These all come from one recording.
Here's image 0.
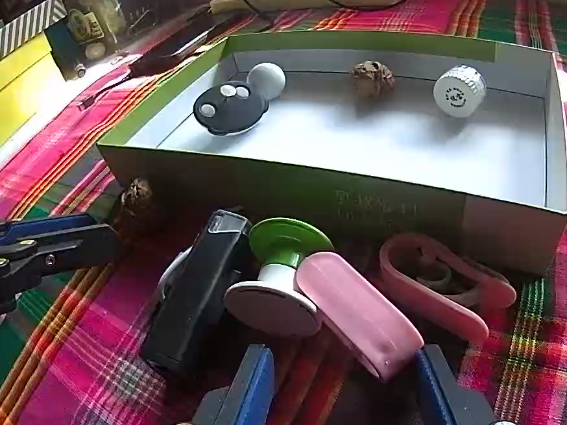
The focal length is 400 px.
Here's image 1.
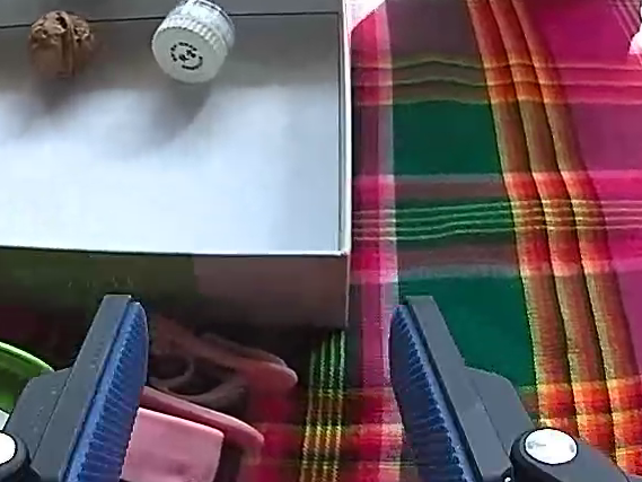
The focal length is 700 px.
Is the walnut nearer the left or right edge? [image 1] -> left
